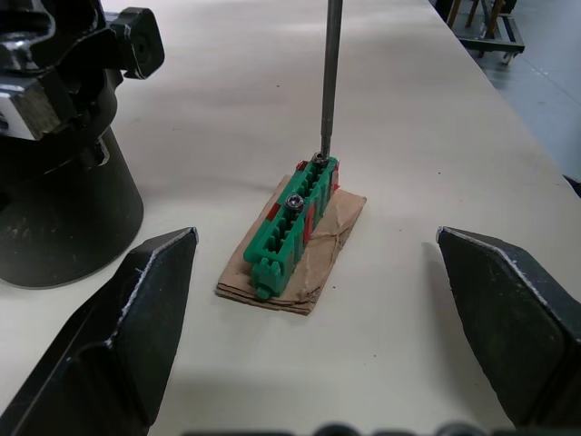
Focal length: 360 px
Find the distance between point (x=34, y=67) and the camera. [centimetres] 6.0
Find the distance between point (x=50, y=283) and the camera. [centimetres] 10.0
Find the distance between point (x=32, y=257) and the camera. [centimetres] 9.3
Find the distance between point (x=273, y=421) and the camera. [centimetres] 7.5
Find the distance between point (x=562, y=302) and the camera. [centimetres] 6.2
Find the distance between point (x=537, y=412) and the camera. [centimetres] 6.3
